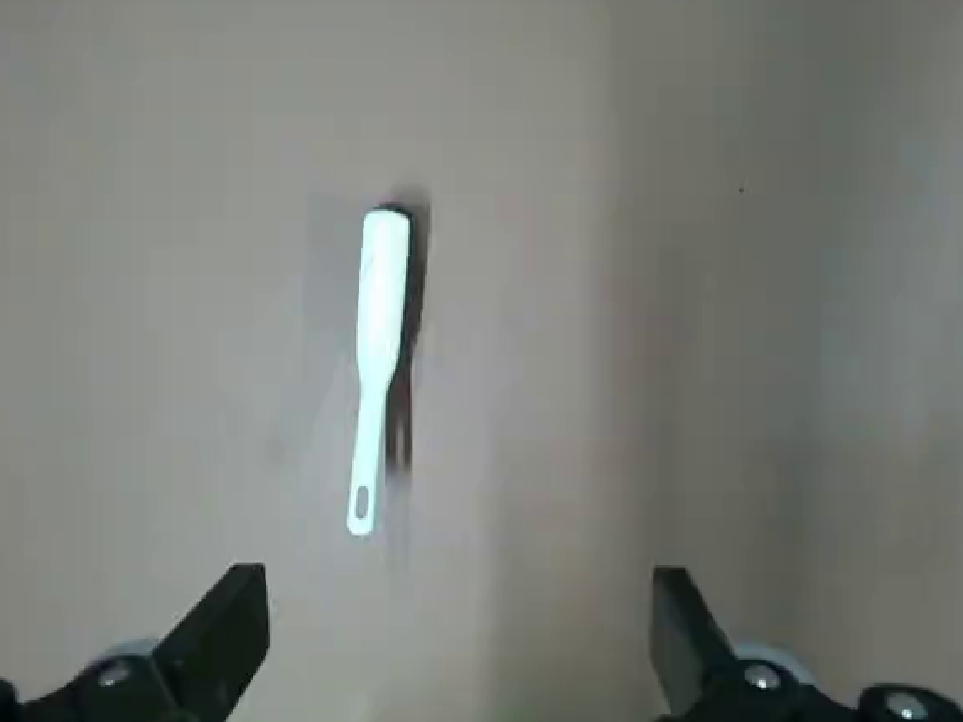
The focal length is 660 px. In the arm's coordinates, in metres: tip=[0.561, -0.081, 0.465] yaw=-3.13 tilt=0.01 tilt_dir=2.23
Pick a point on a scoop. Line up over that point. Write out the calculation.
Scoop: at (385, 237)
Where the gripper would land: (494, 351)
Offset right in the picture ~ -0.091 m
Offset up in the picture ~ 0.104 m
Picture right, in the arm's axes = (cos(yaw), sin(yaw)) = (cos(-3.13), sin(-3.13)) = (-1.000, -0.012)
Picture up, in the arm's axes = (-sin(yaw), cos(yaw)) = (0.012, -1.000)
Move = offset right * picture right + offset up * picture up = -0.091 * (-1.000, -0.012) + 0.104 * (0.012, -1.000) = (0.092, -0.103) m
Goal = tip + move = (0.561, -0.081) + (0.092, -0.103) = (0.653, -0.184) m
Length of the move = sqrt(0.092**2 + (-0.103)**2) = 0.138 m
Already lined up (within 0.02 m)? 0.138 >= 0.02, so no
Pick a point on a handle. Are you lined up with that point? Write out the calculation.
Handle: at (370, 414)
Where the gripper would land: (494, 351)
Offset right in the picture ~ -0.109 m
Offset up in the picture ~ -0.049 m
Picture right, in the arm's axes = (cos(yaw), sin(yaw)) = (cos(-3.13), sin(-3.13)) = (-1.000, -0.012)
Picture up, in the arm's axes = (-sin(yaw), cos(yaw)) = (0.012, -1.000)
Move = offset right * picture right + offset up * picture up = -0.109 * (-1.000, -0.012) + (-0.049) * (0.012, -1.000) = (0.108, 0.050) m
Goal = tip + move = (0.561, -0.081) + (0.108, 0.050) = (0.669, -0.031) m
Length of the move = sqrt(0.108**2 + 0.050**2) = 0.119 m
Lined up (within 0.02 m)? 0.119 >= 0.02, so no
